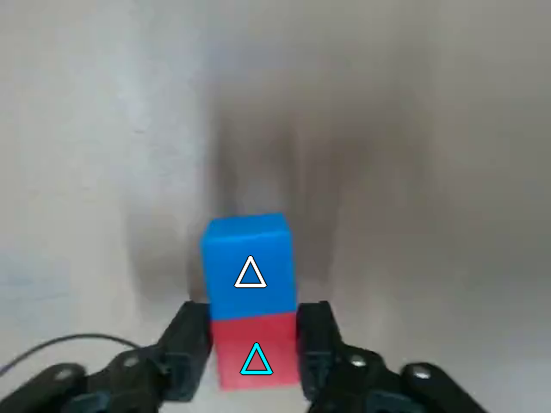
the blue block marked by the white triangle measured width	3.5 cm
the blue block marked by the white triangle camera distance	13.1 cm
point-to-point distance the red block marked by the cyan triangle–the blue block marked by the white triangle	3.8 cm
